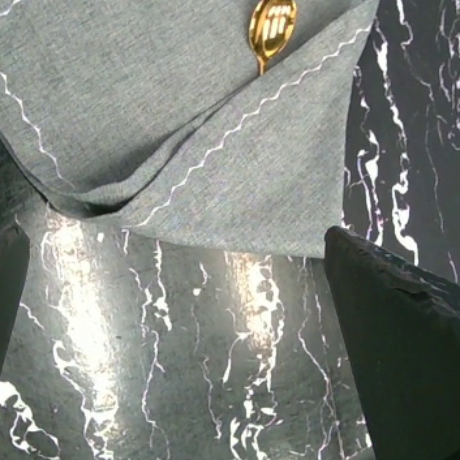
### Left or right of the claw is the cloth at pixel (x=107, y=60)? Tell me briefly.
Should be left.

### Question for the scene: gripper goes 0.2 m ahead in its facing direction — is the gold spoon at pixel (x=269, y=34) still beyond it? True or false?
True.

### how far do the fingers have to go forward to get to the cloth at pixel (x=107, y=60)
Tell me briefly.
Looks like 0.218 m.

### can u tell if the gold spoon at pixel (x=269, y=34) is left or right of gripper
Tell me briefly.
For the gold spoon at pixel (x=269, y=34), it's right.

